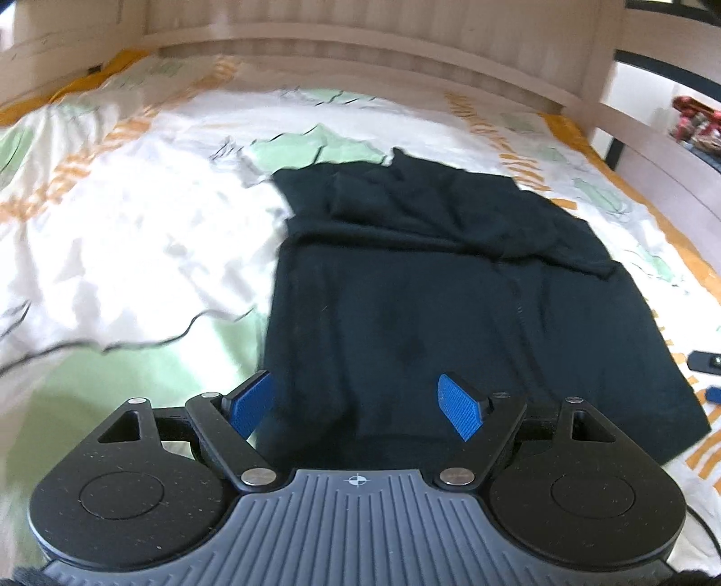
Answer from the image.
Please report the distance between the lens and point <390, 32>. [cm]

Point <390, 32> sits about 94.1 cm away.

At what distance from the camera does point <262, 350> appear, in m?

About 0.207 m from the camera.

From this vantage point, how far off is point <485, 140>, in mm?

I'd say 706 mm.

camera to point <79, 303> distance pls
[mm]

174 mm, roughly.

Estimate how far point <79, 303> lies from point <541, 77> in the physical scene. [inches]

~61.8 in

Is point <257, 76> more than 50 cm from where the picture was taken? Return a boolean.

true

